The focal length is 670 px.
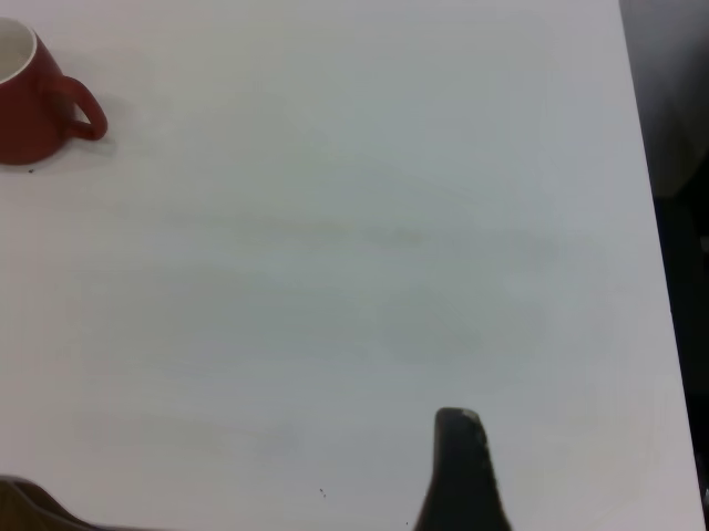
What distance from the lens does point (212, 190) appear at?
55.6cm

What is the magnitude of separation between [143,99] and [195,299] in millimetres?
208

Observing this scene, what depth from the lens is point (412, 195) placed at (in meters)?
0.561

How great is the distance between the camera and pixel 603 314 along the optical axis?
1.684ft

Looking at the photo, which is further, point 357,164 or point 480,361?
point 357,164

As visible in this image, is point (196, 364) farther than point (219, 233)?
No

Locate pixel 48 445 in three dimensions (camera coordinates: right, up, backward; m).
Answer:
(-0.200, -0.116, -0.452)

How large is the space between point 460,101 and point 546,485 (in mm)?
340

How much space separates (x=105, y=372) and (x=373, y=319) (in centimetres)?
19.5

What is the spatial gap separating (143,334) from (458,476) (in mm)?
427

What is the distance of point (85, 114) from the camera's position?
537 mm

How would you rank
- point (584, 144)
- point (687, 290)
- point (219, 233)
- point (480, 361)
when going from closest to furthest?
point (480, 361) → point (219, 233) → point (584, 144) → point (687, 290)

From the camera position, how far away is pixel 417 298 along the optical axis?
51.5 cm

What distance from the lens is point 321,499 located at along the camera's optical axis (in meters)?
0.442

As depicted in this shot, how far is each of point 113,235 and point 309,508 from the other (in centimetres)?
26.0

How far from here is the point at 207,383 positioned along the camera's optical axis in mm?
477

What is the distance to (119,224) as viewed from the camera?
53.8 centimetres

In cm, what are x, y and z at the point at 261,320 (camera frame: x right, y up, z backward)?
(-6.4, -3.7, -50.2)

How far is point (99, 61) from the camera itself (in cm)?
62.0

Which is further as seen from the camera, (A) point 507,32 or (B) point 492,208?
(A) point 507,32

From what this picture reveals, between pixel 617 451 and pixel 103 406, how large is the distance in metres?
0.353

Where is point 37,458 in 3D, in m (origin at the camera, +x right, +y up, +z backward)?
(-0.205, -0.124, -0.448)

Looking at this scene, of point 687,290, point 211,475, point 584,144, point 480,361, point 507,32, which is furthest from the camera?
point 687,290
